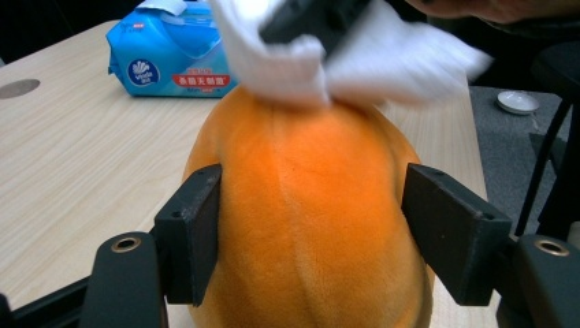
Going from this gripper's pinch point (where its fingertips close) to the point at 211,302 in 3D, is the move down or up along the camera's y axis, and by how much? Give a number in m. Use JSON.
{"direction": "down", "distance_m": 0.030}

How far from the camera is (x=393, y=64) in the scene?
0.089 m

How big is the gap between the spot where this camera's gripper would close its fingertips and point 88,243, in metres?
0.173

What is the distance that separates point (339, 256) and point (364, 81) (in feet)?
0.178

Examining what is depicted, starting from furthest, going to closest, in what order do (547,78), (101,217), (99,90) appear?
(99,90) > (547,78) > (101,217)

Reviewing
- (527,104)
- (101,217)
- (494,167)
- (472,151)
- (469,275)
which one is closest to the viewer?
(469,275)

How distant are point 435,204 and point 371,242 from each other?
22mm

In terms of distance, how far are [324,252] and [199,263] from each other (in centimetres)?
3.0

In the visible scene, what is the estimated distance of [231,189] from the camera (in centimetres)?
8.0

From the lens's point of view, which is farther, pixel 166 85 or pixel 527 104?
pixel 527 104

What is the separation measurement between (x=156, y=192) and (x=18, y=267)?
0.301 ft

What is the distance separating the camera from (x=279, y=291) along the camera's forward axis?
0.068 m

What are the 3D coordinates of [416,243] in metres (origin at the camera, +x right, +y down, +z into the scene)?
(0.036, 0.023, 0.085)

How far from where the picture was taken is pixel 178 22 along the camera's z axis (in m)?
0.295

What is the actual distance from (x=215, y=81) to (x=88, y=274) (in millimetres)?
203

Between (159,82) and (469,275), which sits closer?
(469,275)

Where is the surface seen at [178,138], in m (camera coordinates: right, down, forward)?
(-0.104, -0.024, 0.276)

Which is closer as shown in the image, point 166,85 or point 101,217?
point 101,217

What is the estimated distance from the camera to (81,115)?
0.312 meters

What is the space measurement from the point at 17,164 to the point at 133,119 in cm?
10.2

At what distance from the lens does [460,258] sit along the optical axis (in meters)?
0.069

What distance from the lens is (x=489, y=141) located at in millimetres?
1246

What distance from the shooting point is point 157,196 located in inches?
8.88

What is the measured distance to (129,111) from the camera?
314 millimetres

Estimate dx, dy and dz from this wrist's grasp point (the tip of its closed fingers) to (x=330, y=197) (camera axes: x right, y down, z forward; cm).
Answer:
(0.0, 0.1, -4.1)

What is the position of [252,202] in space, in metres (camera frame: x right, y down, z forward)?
(-0.010, 0.010, 0.075)

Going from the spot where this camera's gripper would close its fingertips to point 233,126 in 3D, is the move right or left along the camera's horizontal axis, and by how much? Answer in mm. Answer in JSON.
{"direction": "left", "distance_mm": 26}
